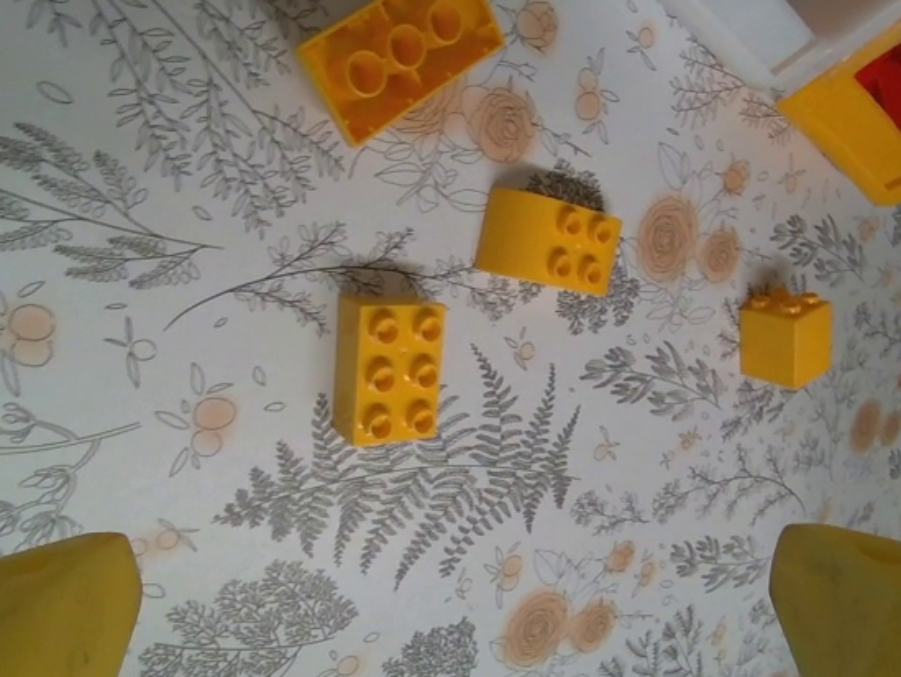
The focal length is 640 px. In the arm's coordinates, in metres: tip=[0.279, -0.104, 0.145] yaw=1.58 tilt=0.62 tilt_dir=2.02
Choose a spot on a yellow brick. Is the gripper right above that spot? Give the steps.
Yellow brick: at (537, 239)
Where the gripper would land: (227, 364)
Gap right in the image ≈ 0.109 m
Gap up in the image ≈ 0.034 m
Image right, in the arm's axes = (cos(yaw), sin(yaw)) = (cos(1.58), sin(1.58)) = (-0.009, 1.000)
Image up, in the arm's axes = (-sin(yaw), cos(yaw)) = (-1.000, -0.009)
Move = gap right × image right + gap up × image up = 0.109 × (-0.009, 1.000) + 0.034 × (-1.000, -0.009) = (-0.035, 0.109) m
Goal = tip + move = (0.279, -0.104) + (-0.035, 0.109) = (0.244, 0.005) m
Distance to move = √((-0.035)² + 0.109²) = 0.114 m
Lined up (within 0.02 m)? 0.114 ≥ 0.02, so no
